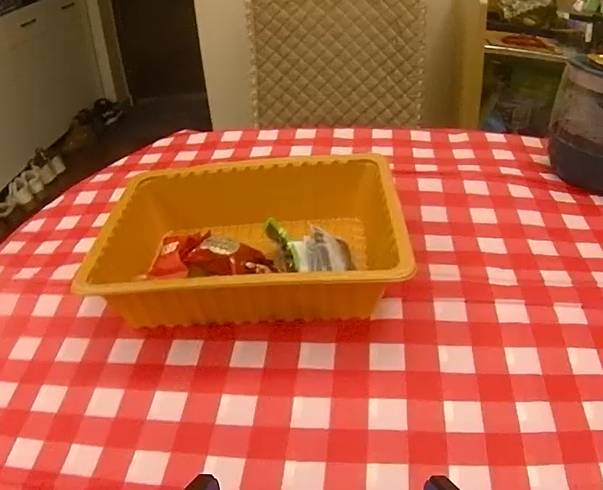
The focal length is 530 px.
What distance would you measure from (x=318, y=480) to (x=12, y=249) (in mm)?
487

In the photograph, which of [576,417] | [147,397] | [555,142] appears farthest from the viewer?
[555,142]

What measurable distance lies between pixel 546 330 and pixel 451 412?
0.128 metres

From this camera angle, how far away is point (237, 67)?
1.586 metres

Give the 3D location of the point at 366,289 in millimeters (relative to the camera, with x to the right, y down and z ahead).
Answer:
(51, 34, 421)

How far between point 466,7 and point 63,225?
1.028m

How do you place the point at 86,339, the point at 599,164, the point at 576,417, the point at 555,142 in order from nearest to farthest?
the point at 576,417 < the point at 86,339 < the point at 599,164 < the point at 555,142

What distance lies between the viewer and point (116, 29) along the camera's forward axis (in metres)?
3.150

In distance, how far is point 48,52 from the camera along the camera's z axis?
8.626 ft

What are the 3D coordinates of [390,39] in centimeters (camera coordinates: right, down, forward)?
(20.9, -51.3, 125.6)

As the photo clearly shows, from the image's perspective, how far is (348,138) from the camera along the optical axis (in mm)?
770

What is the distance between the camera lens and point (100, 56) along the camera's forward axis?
311.9 centimetres

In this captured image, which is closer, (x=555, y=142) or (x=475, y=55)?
(x=555, y=142)

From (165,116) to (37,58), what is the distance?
0.888 metres

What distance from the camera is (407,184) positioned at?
2.092ft

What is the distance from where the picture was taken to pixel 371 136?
2.529ft

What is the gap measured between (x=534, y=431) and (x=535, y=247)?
23.7 cm

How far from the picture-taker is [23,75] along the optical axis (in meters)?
2.443

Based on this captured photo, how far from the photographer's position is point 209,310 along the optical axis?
44.3 centimetres

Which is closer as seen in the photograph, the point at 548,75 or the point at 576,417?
the point at 576,417

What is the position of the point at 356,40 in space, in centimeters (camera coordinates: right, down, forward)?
(12.9, -51.1, 126.8)

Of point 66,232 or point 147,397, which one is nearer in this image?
point 147,397

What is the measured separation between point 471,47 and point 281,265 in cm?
89.5
